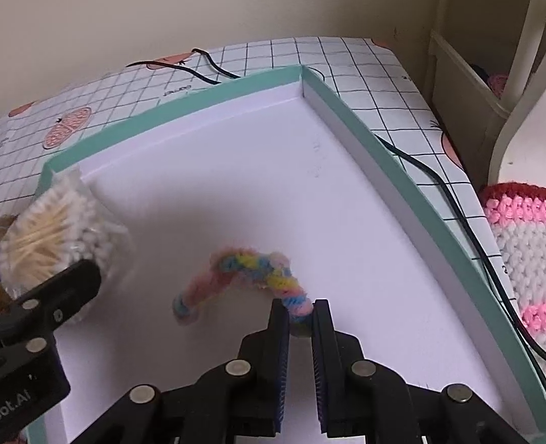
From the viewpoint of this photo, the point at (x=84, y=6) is 302 mm away.
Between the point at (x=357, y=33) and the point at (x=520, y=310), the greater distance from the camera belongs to the point at (x=357, y=33).
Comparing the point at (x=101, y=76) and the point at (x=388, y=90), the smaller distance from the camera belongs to the point at (x=388, y=90).
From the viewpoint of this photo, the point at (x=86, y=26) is 328 mm away.
